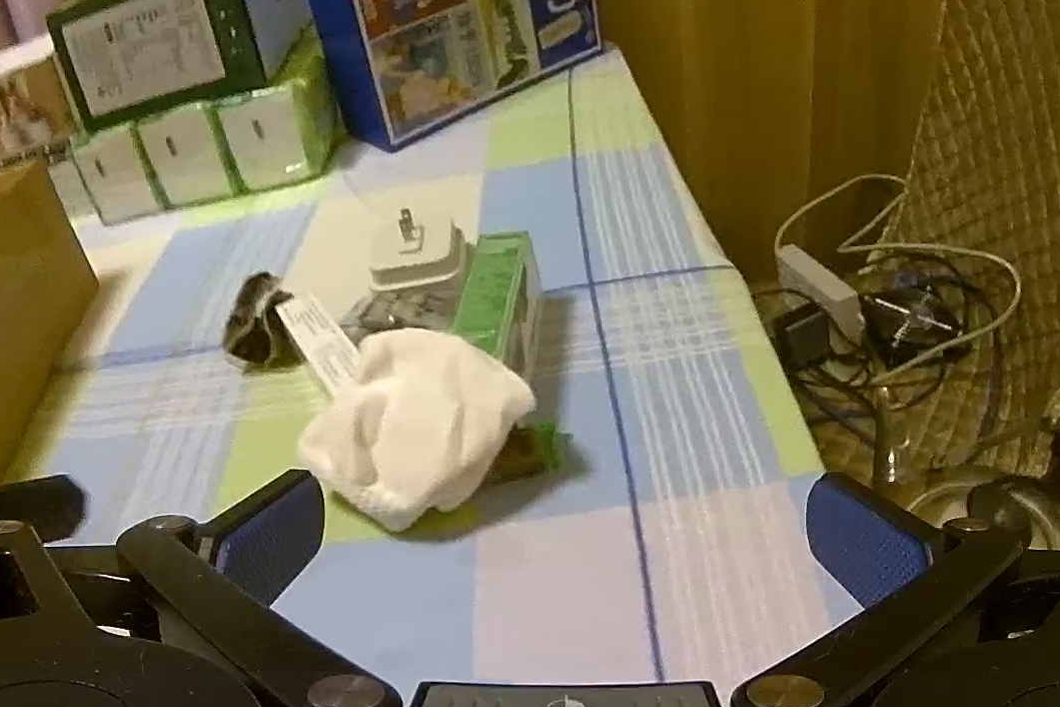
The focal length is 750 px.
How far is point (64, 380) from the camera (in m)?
0.475
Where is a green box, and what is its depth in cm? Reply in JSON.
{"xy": [207, 23], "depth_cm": 56.1}
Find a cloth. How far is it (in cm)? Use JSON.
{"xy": [402, 444], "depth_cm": 32.8}
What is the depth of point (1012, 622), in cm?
7.3
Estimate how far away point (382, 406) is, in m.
0.335
